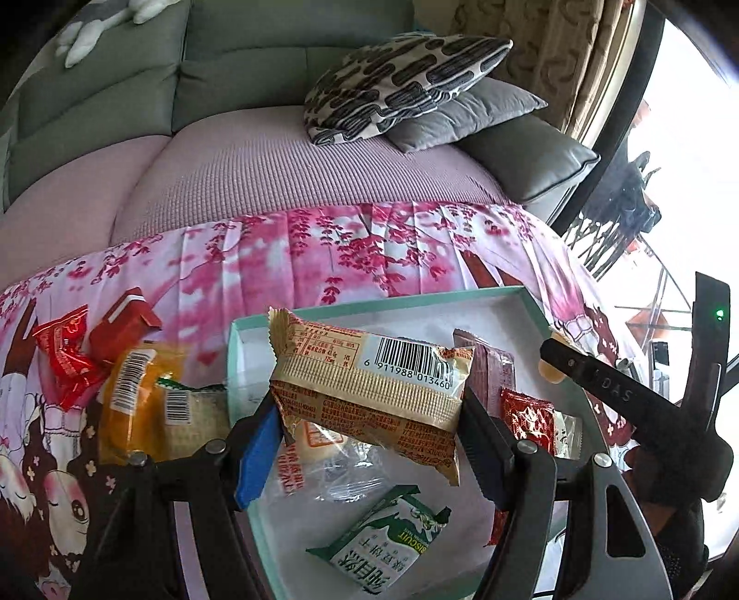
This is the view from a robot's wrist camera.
The camera depth at the tan snack packet at pixel (370, 383) is 9.9 cm.
In this image, the depth of the teal box at pixel (384, 303) is roughly 22.8 cm.
Checking point (470, 484) against point (482, 228), the one with less depth is point (470, 484).
Between point (460, 490) and point (433, 388), the one lying at greater depth is point (460, 490).
Out of point (348, 144) and point (456, 159), closest to the camera is point (348, 144).
